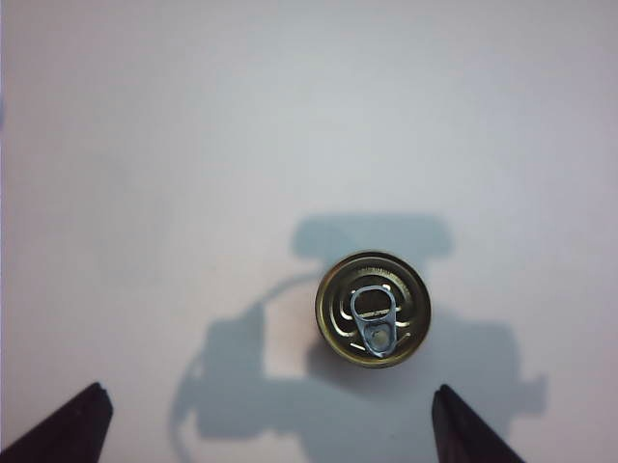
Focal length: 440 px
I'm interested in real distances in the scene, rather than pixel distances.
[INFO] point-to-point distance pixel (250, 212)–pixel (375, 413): 128 millimetres
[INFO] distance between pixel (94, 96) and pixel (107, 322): 135 millimetres
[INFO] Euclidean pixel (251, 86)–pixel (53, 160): 125 millimetres
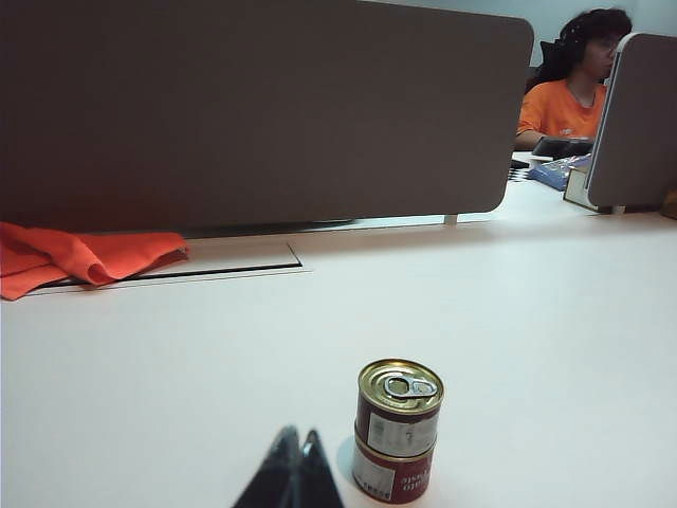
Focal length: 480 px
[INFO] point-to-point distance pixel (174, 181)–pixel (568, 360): 543 millimetres
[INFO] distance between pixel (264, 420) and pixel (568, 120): 1821 millimetres
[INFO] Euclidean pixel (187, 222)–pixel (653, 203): 943 millimetres
